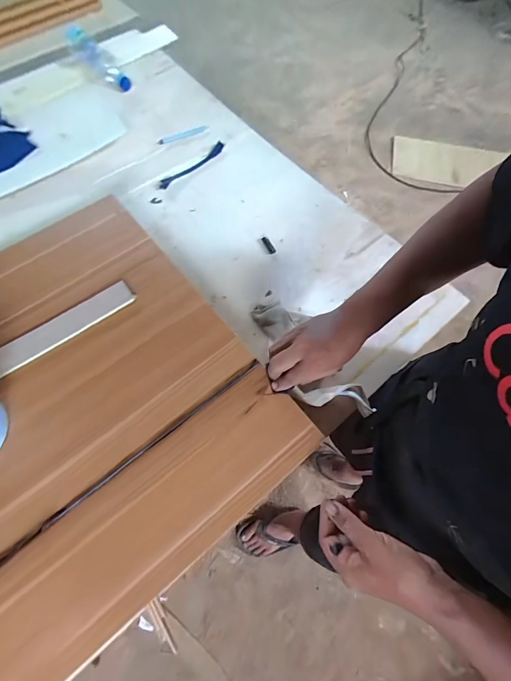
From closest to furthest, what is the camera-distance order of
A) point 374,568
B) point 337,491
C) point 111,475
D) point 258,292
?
point 374,568 < point 111,475 < point 258,292 < point 337,491

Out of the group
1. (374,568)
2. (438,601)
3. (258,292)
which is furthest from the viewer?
(258,292)

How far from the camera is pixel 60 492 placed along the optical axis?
444mm

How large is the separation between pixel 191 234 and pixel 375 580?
71.1 cm

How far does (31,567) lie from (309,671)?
4.211 ft

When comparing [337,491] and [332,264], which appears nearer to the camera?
[332,264]

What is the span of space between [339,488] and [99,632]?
1.20 metres

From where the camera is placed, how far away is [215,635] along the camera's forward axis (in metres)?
1.18

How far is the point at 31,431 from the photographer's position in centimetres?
47.3

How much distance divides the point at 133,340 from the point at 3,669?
422 millimetres

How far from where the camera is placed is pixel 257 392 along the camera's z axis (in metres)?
0.50

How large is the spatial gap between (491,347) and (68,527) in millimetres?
516

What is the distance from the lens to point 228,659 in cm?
115.8

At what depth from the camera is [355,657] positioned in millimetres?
1205

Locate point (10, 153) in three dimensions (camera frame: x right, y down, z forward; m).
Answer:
(-0.651, -0.497, 0.862)

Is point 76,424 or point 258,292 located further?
point 258,292

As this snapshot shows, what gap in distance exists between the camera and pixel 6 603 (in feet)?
1.29

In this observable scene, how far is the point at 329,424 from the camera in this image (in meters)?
0.57

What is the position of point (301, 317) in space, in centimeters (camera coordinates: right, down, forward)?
(8.9, -4.5, 63.4)

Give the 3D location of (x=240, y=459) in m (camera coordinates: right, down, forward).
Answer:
(-0.022, 0.170, 0.463)

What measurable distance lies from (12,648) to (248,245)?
28.89 inches

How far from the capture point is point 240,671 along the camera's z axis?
115.1 cm

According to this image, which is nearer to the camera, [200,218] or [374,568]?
[374,568]
